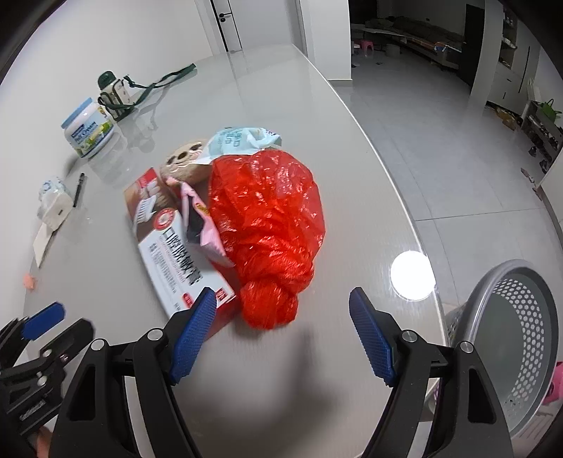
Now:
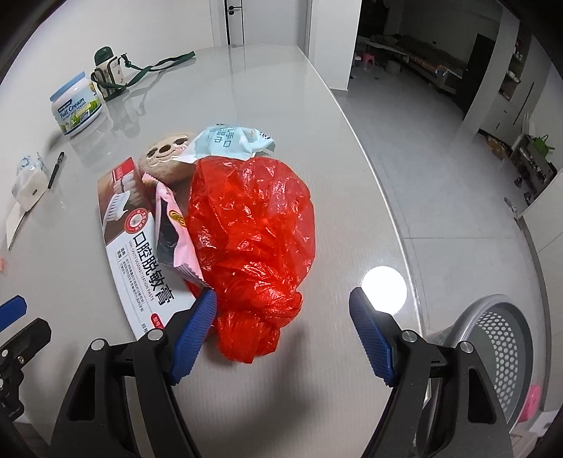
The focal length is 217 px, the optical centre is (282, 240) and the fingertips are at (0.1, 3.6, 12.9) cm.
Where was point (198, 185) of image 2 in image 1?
[215, 181]
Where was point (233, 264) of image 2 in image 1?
[250, 240]
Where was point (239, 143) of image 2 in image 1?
[246, 142]
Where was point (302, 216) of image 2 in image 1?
[307, 195]
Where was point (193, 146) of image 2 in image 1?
[207, 150]
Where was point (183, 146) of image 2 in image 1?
[198, 151]
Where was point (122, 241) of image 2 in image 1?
[153, 237]
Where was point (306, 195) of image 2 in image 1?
[309, 176]
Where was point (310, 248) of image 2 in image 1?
[319, 224]
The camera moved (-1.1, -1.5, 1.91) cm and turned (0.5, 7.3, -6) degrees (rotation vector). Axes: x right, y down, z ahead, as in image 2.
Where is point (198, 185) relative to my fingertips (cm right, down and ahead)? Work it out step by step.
Same point in image 1: (215, 181)
Lens distortion: too large to triangulate
Depth ≈ 13.9 cm
Right of the camera ≈ -5.8 cm
Down from the camera ≈ -3.8 cm
From the fingertips = (right, down, depth) - fingertips = (-5.8, -3.8, 13.9) - (0.1, 3.6, 12.9) = (-5.9, -7.4, 1.0) cm
Between the fingers? no
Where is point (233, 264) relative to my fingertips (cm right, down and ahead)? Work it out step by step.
Same point in image 1: (250, 240)
Lens distortion: small
Corrected for the turn = (250, 240) rotated by (-0.5, -7.3, 6) degrees = (221, 237)
Disparity in y = 237 - 264 = -27 px
Pixels from centre = 237 - 240 = -3 px
Depth = (focal length * move down - pixels from centre * move ahead) / disparity = (217 * (-1.5) - (-3) * 1.91) / (-27) = (-325.5 - (-5.73)) / (-27) = -319.77 / (-27) = 11.8 cm
Right of the camera = (x - centre x) * depth / focal length = (233 - 282) * 11.8 / 217 = -2.7 cm
Down from the camera = (y - centre y) * depth / focal length = (264 - 240) * 11.8 / 217 = 1.3 cm
From the fingertips = (right, down, depth) - fingertips = (-2.7, 1.3, 11.8) - (0.1, 3.6, 12.9) = (-2.8, -2.3, -1.1) cm
Between the fingers? no
